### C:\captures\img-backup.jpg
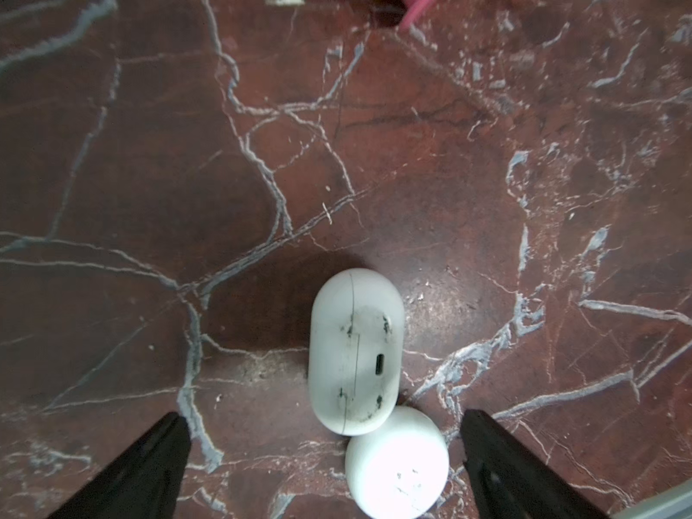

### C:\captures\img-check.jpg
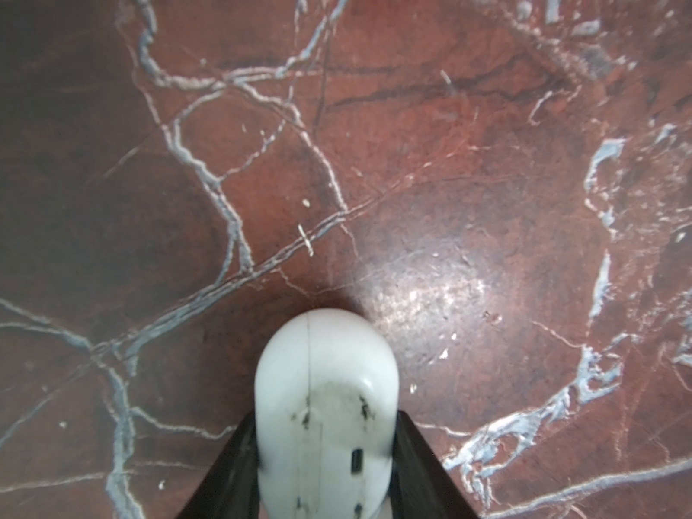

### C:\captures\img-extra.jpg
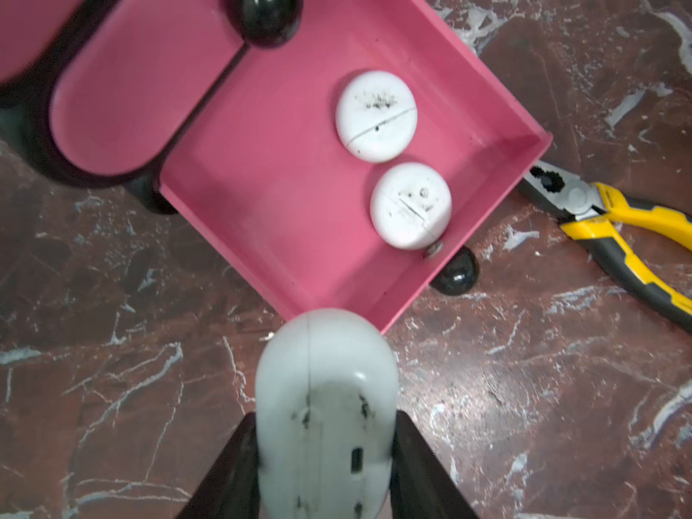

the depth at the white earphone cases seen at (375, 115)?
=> around 171 mm
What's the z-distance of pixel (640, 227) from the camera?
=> around 216 mm
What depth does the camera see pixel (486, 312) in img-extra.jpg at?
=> around 207 mm
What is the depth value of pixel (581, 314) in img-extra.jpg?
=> around 211 mm
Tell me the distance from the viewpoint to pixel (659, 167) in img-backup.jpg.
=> around 167 mm
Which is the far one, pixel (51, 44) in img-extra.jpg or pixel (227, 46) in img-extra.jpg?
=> pixel (227, 46) in img-extra.jpg
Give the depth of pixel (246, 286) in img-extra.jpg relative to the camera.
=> around 197 mm
